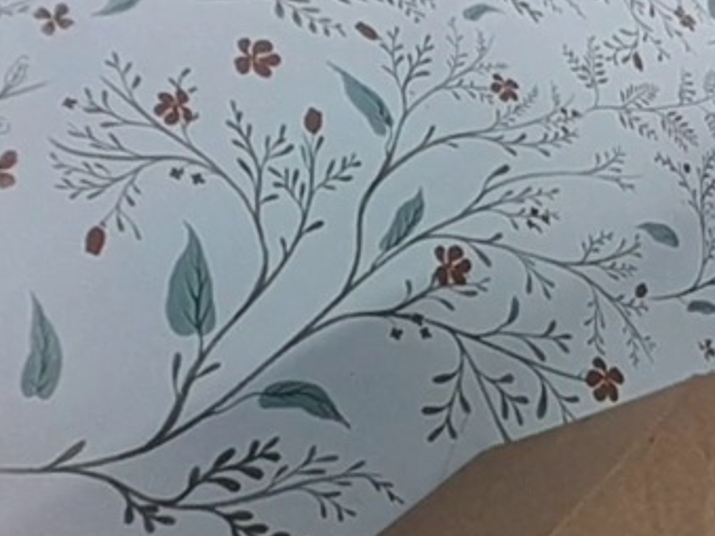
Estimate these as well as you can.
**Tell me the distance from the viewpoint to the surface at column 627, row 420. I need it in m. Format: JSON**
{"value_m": 0.144}

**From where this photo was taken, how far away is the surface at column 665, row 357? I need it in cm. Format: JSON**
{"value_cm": 27.0}

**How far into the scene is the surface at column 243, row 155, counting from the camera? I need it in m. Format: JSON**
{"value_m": 0.219}

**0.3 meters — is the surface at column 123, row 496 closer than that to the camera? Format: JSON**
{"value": true}

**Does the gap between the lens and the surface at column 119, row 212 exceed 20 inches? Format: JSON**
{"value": false}

